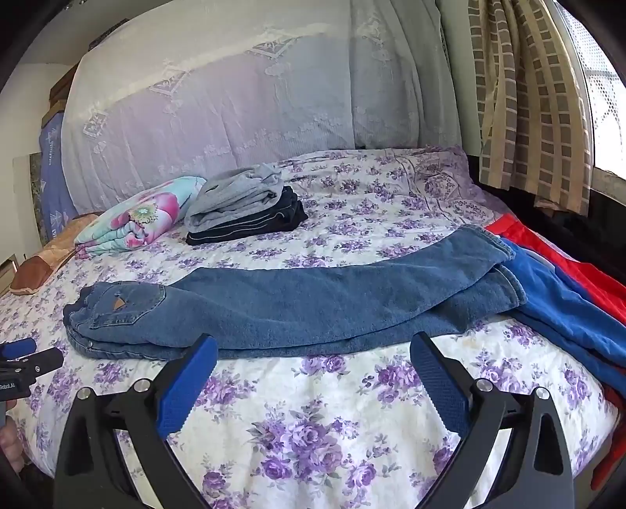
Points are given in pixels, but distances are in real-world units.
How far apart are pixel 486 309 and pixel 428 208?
481 millimetres

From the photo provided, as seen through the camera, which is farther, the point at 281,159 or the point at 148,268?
the point at 281,159

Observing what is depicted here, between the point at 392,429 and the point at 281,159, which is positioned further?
the point at 281,159

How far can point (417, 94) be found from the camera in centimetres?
68.6

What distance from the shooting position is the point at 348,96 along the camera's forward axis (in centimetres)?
69.1

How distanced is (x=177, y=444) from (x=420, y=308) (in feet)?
0.869

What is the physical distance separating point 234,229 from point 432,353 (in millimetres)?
519

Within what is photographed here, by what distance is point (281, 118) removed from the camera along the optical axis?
0.749 m

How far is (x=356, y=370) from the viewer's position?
20.4 centimetres

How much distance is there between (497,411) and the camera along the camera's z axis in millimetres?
47

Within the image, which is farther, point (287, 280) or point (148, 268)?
point (148, 268)

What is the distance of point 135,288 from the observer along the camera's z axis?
0.295m

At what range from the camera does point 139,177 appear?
828 millimetres

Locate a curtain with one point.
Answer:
[528,98]

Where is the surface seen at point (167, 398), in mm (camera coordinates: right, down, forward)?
(-48, 43, 59)

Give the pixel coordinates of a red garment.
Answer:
(567, 262)

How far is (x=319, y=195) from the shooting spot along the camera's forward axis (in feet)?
2.497

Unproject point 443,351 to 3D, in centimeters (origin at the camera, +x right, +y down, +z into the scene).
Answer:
(12.5, 8.2, 20.1)

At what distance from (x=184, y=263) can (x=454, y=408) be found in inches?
19.90
